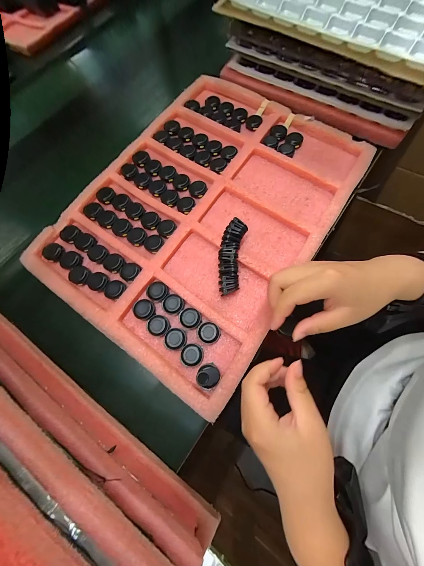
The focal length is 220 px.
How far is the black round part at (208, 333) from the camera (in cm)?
29.9
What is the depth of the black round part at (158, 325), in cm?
30.6
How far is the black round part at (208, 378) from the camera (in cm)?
27.8
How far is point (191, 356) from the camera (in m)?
0.285
